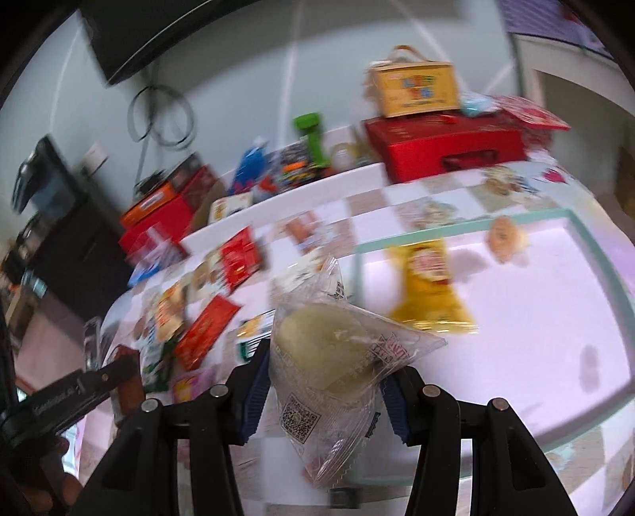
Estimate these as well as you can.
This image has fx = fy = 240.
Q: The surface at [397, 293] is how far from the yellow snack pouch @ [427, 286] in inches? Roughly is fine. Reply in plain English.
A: I get 2 inches.
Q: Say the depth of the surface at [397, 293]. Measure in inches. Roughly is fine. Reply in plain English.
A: 9 inches, roughly.
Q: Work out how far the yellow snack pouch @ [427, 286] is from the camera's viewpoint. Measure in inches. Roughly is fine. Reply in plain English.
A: I'd estimate 7 inches.
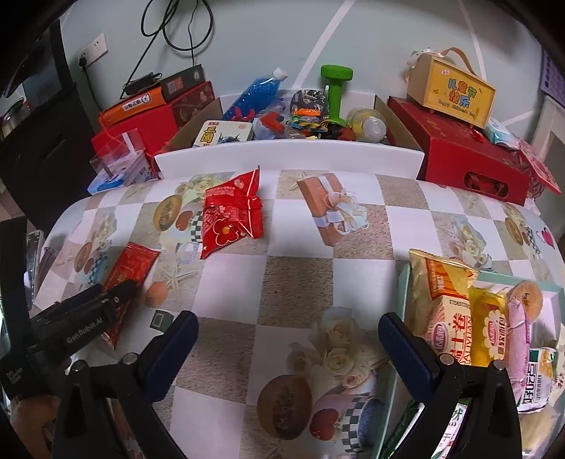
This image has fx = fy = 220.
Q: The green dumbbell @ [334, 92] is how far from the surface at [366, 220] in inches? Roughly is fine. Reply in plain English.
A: I get 15 inches.
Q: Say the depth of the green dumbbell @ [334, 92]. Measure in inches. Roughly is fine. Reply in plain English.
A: 15 inches, roughly.
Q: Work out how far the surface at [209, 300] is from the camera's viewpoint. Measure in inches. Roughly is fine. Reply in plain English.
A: I'd estimate 7 inches.
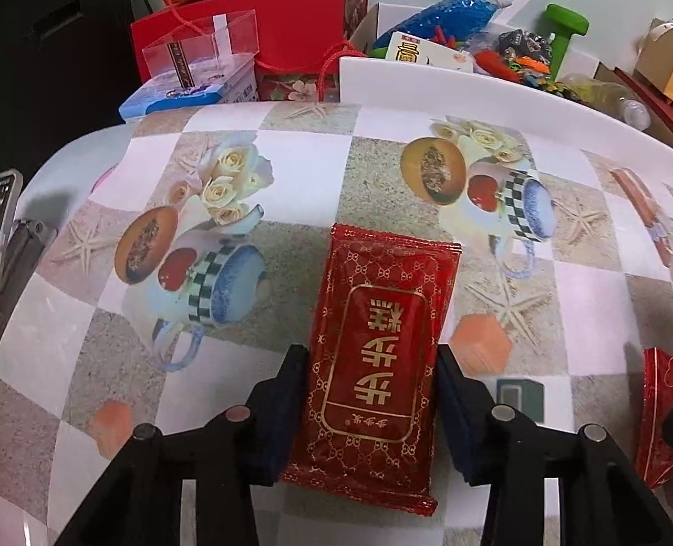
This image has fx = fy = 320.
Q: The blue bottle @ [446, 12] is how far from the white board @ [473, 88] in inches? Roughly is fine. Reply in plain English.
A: I get 10 inches.
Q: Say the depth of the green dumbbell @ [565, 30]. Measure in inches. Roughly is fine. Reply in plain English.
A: 11 inches, roughly.
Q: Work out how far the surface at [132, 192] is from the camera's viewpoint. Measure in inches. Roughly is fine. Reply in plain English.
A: I'd estimate 7 inches.
